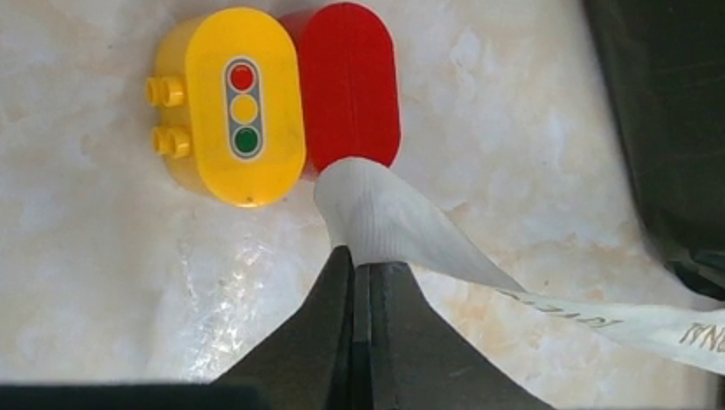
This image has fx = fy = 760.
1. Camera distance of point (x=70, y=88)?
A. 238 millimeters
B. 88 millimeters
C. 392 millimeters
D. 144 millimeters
A
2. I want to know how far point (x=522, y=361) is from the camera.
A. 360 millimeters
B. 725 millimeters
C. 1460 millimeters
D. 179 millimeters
A
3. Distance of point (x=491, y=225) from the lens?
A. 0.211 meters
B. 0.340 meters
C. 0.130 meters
B
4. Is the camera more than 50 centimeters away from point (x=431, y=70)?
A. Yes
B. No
B
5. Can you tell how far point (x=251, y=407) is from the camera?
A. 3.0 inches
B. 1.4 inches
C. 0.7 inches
B
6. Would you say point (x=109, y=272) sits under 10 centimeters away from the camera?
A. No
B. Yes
A
